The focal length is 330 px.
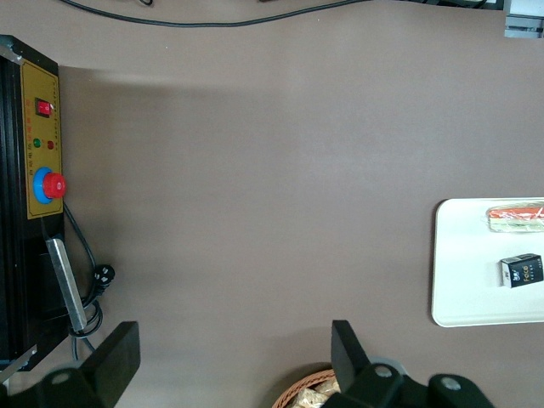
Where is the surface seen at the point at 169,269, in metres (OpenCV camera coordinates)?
(-0.189, 0.111, 0.595)

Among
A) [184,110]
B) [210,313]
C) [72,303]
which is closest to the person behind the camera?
[72,303]

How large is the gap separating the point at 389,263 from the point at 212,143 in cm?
40.5

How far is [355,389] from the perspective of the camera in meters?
0.087

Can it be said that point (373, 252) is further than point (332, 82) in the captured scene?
Yes

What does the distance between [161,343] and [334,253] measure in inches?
14.30

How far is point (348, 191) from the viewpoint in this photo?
2.014ft

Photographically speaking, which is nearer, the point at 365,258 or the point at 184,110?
the point at 184,110

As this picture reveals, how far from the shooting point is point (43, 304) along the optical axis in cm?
48.3

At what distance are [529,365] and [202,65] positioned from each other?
0.898 m

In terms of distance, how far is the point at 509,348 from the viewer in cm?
69.3

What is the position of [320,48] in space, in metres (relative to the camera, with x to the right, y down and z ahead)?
(0.082, -0.281, 0.579)

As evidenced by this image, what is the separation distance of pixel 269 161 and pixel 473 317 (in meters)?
0.522

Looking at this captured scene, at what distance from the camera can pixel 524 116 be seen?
2.100 feet

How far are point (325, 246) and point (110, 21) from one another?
531 millimetres

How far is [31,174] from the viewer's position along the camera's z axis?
44.5 cm

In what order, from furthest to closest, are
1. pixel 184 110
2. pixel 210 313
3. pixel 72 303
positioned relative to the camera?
pixel 210 313
pixel 184 110
pixel 72 303

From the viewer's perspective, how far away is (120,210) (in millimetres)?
571

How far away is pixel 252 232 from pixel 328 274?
166mm

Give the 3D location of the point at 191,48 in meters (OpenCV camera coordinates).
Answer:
(-0.140, -0.271, 0.555)

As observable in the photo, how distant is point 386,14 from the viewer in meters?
0.585

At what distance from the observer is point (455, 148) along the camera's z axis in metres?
0.626

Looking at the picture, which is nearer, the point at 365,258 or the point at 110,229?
the point at 110,229
